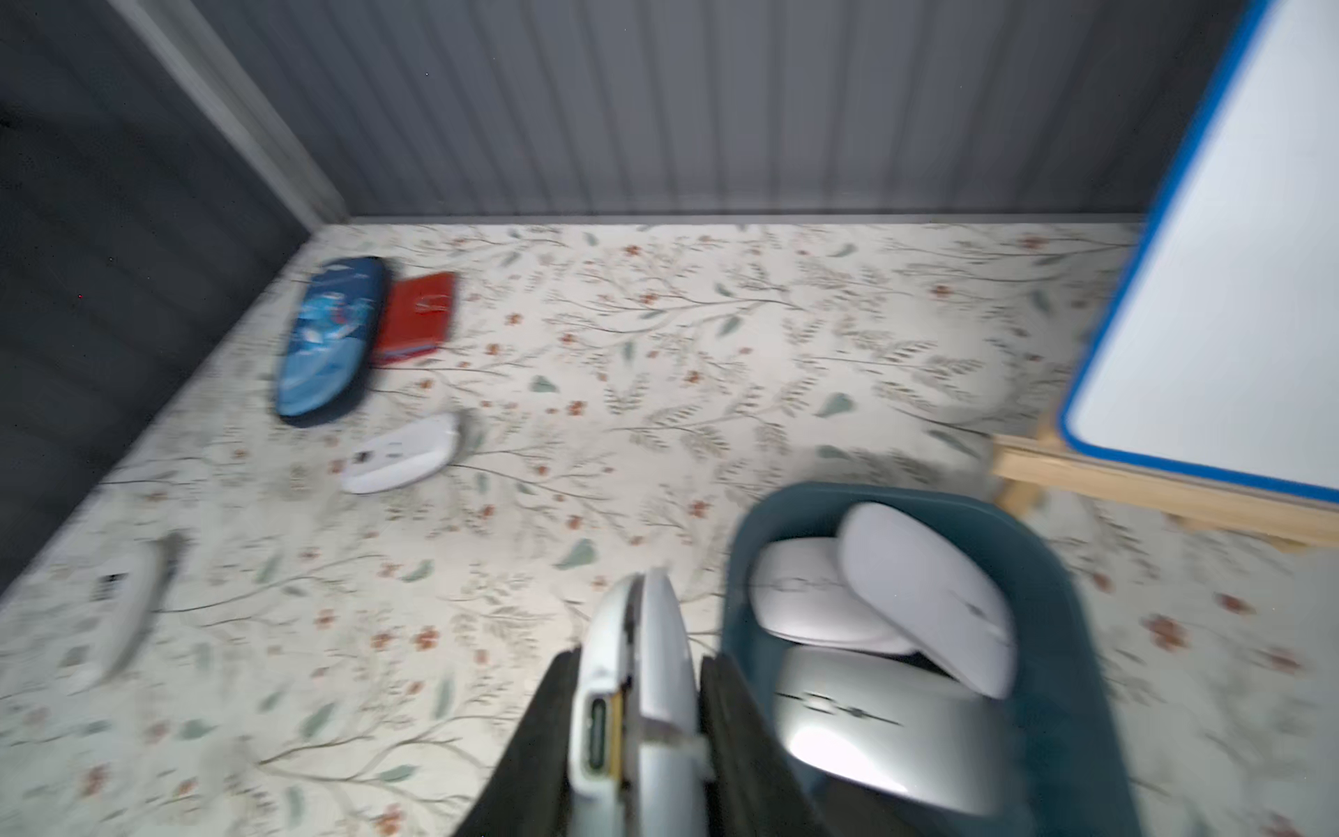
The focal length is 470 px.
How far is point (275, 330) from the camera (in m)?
0.585
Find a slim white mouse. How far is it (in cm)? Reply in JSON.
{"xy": [913, 577], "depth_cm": 24.3}
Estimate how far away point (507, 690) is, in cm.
31.3
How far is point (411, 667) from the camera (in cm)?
33.4
